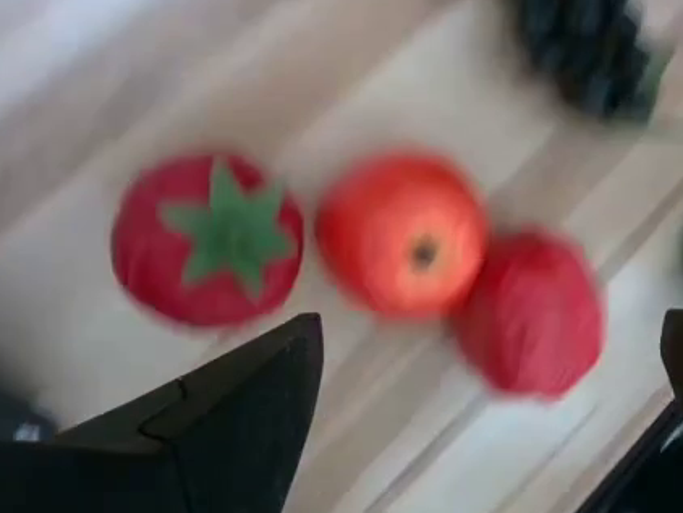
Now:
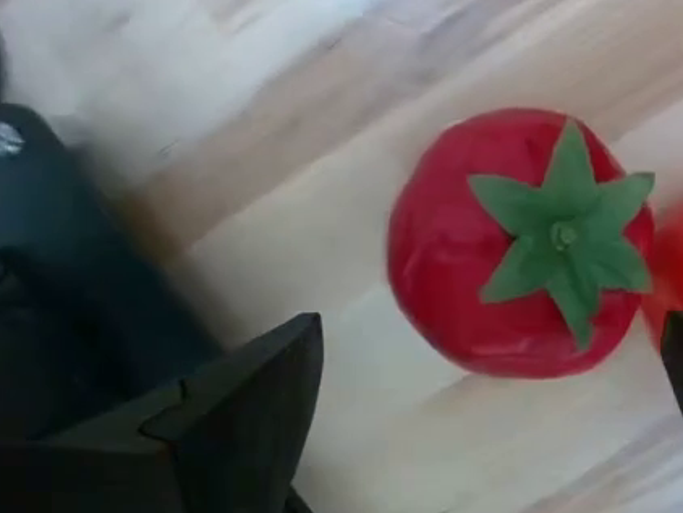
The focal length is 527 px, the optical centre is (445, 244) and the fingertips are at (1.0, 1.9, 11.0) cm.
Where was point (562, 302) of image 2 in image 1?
[239, 274]
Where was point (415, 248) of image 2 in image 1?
[132, 257]
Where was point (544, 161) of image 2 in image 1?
[207, 190]
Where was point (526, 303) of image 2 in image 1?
[215, 279]
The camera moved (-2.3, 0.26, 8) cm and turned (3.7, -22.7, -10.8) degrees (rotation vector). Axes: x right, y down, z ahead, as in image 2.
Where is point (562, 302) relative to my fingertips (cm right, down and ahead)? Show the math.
Match in image 1: (239, 274)
Lens distortion: small
Without the rotation = (239, 274) rotated by (-3.7, 22.7, 10.8) degrees = (451, 288)
Disparity in x = 451 - 562 = -111 px
Pixels from centre = 451 - 445 = 6 px
Depth = (focal length * move right - pixels from centre * move ahead) / disparity = (527 * (-2.3) - 6 * 8) / (-111) = (-1212.1 - 48) / (-111) = -1260.1 / (-111) = 11.4 cm
Right of the camera = (x - centre x) * depth / focal length = (562 - 445) * 11.4 / 527 = 2.5 cm
Down from the camera = (y - centre y) * depth / focal length = (302 - 244) * 11.4 / 527 = 1.3 cm
From the fingertips = (right, down, depth) - fingertips = (2.5, 1.3, 11.4) - (1.0, 1.9, 11.0) = (1.5, -0.6, 0.4) cm
Between the fingers? maybe
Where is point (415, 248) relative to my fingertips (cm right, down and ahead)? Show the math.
Match in image 1: (132, 257)
Lens distortion: too large to triangulate
Estimated depth ~ 12.3 cm
Right of the camera = (x - centre x) * depth / focal length = (415 - 445) * 12.3 / 527 = -0.7 cm
Down from the camera = (y - centre y) * depth / focal length = (248 - 244) * 12.3 / 527 = 0.1 cm
From the fingertips = (right, down, depth) - fingertips = (-0.7, 0.1, 12.3) - (1.0, 1.9, 11.0) = (-1.7, -1.8, 1.3) cm
Between the fingers? no
